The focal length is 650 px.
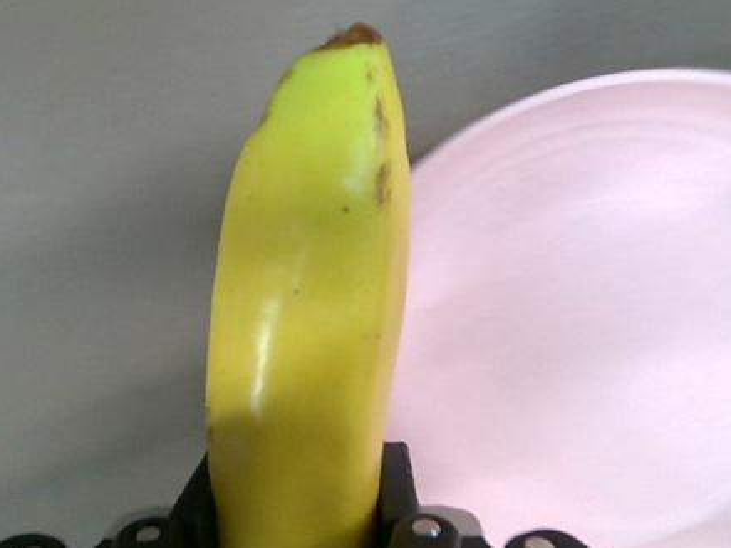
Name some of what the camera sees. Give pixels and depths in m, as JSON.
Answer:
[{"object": "banana", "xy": [309, 389], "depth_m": 0.114}]

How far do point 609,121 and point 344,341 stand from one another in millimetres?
117

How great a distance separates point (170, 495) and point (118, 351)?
57 millimetres

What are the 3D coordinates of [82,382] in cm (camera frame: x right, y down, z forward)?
(-10.0, 3.8, 22.8)

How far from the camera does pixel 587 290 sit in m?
0.204

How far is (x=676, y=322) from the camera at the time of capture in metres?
0.207

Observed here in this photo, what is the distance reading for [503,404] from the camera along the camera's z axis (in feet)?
0.706

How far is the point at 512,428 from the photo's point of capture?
0.217 m

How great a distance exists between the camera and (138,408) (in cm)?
22.9

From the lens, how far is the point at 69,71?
0.653ft

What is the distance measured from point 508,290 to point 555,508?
7.9 cm

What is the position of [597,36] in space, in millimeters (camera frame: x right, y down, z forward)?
(69, -71, 191)

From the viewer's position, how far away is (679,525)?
0.734 feet

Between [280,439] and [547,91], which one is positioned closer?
[280,439]

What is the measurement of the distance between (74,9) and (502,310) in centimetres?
16.4

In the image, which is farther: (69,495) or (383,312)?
(69,495)

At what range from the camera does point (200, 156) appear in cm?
20.5

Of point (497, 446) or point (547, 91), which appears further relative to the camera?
point (497, 446)
